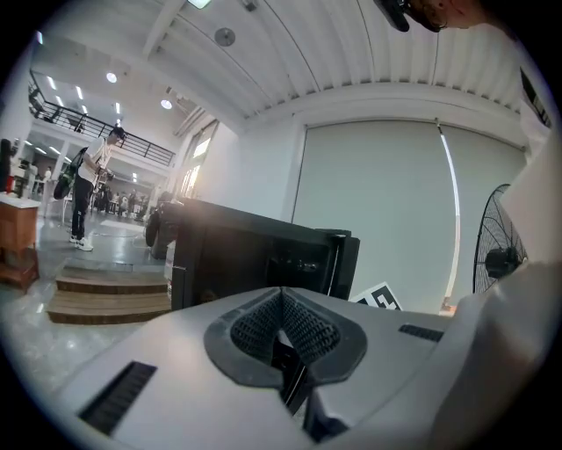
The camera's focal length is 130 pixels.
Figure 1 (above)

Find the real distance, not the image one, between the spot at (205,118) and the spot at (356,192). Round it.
21 feet
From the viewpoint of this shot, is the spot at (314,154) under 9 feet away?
yes
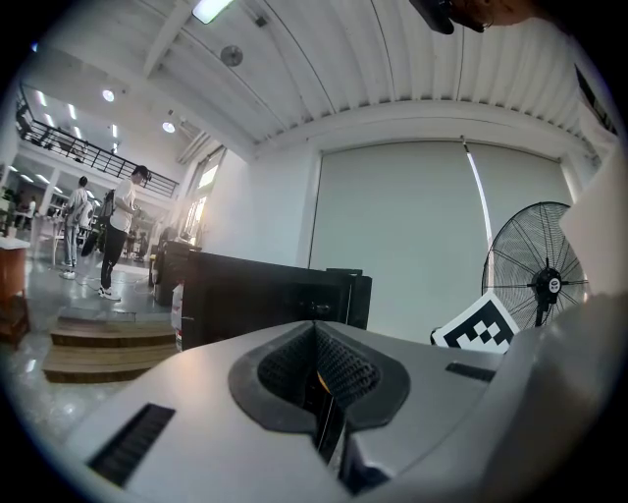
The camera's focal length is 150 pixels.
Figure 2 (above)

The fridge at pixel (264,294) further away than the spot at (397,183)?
no
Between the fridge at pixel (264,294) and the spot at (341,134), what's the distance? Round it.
7 feet
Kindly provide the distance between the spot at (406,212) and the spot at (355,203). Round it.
2 feet
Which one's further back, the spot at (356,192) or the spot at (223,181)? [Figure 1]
the spot at (223,181)
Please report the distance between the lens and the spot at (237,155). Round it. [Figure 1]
7 feet
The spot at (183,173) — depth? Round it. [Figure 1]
14 feet
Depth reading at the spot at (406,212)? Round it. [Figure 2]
4 feet
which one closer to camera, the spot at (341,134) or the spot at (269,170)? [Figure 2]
the spot at (341,134)
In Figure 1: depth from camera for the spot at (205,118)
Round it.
14 feet
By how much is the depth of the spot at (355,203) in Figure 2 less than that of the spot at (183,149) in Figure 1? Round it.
11 feet
